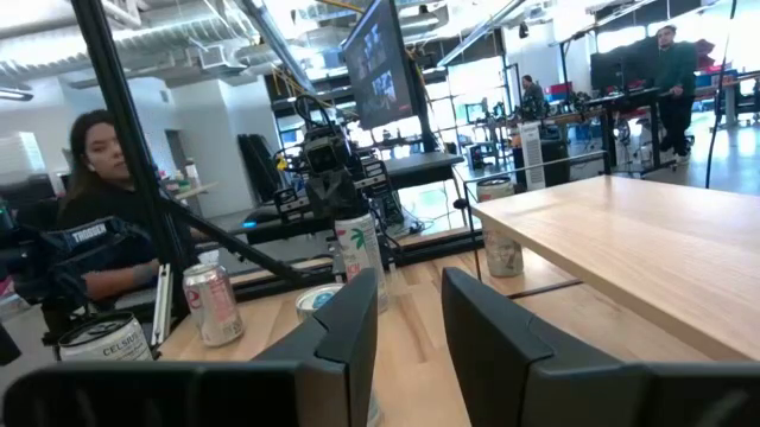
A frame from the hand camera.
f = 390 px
What forward advance puts the fingertips level with the white can @ (109, 339) (metres)? Answer: 0.159
What lateral and vertical jog brings the TCP onto the line toward the white can @ (109, 339) (metres)? Answer: 0.228 left, 0.147 down
